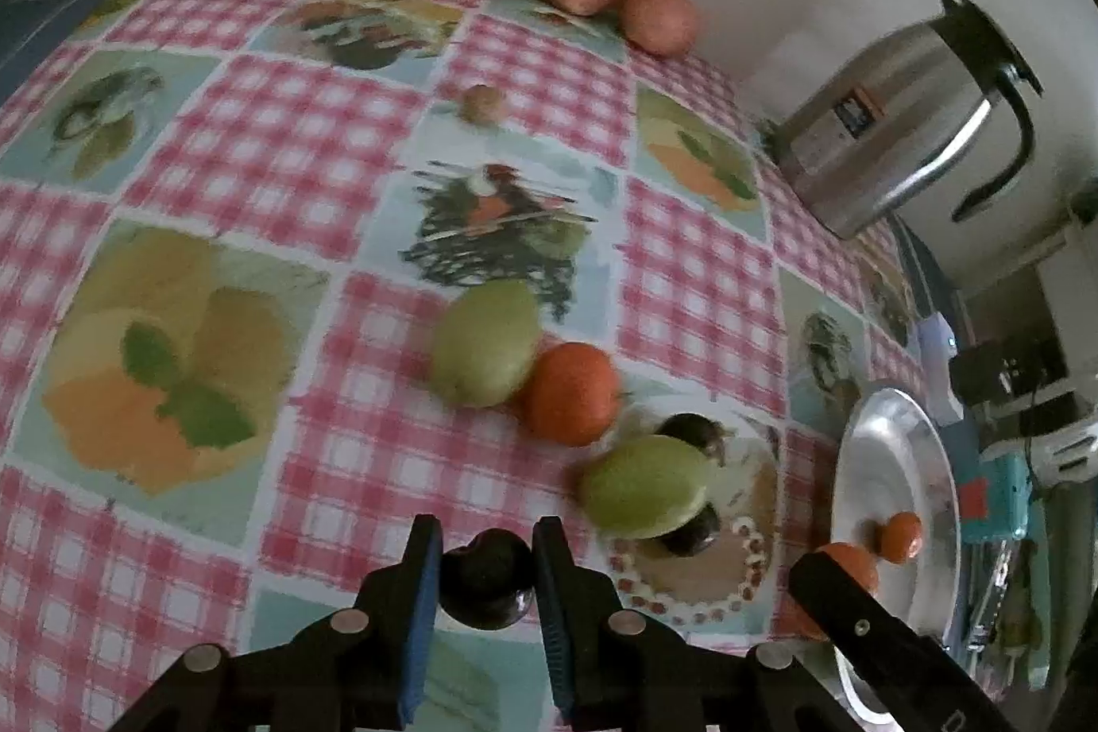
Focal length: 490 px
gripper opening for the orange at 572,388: 4 centimetres
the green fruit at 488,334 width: 4 centimetres
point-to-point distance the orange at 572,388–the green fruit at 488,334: 4 centimetres
